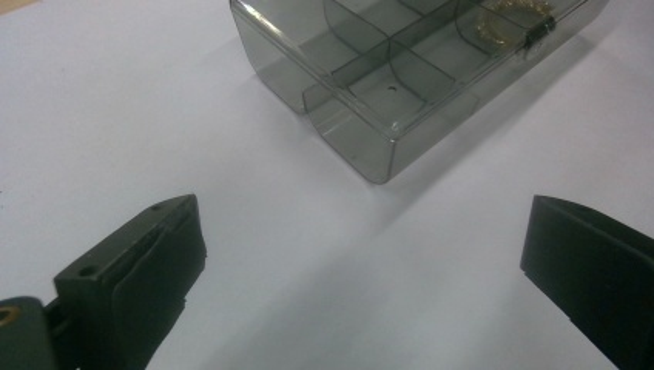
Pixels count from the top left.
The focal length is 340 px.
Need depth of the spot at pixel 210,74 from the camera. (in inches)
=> It's 8.4 in away.
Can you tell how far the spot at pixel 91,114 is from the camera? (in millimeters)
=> Maybe 201 mm.
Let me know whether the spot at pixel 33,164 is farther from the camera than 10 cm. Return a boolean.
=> true
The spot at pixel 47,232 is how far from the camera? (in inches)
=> Somewhere near 6.4 in.
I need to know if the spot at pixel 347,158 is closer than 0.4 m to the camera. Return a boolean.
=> true
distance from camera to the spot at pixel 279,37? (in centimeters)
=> It's roughly 15.4 cm from the lens.
